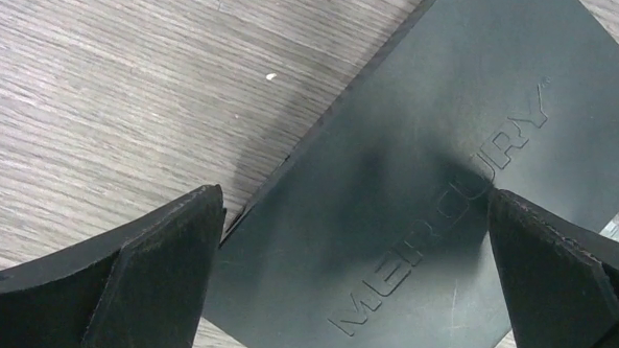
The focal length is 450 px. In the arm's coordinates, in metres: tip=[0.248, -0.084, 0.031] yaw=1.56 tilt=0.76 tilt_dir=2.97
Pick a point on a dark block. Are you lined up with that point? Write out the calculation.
Dark block: at (500, 98)
Going straight down, the gripper lands at: (353, 202)
Offset right in the picture: about 0.048 m
Offset up in the picture: about 0.034 m
Picture right, in the arm's axes = (cos(yaw), sin(yaw)) = (cos(1.56), sin(1.56)) = (0.011, 1.000)
Picture up, in the arm's axes = (-sin(yaw), cos(yaw)) = (-1.000, 0.011)
Move = offset right * picture right + offset up * picture up = 0.048 * (0.011, 1.000) + 0.034 * (-1.000, 0.011) = (-0.033, 0.048) m
Goal = tip + move = (0.248, -0.084) + (-0.033, 0.048) = (0.215, -0.036) m
Distance to move = sqrt((-0.033)^2 + 0.048^2) = 0.058 m
Lined up (within 0.02 m)? 0.058 >= 0.02, so no
